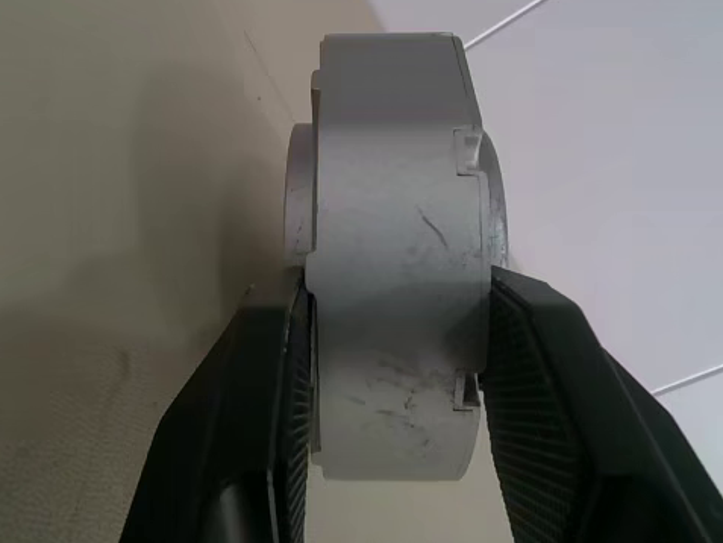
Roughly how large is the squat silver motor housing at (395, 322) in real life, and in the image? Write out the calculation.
True span ≈ 8.0 cm
Endpoints: (395, 35), (395, 478)
Apparent span = 478 − 35 = 443 px
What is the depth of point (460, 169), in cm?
8.8
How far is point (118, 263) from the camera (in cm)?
11.8
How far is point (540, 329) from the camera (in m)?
0.07
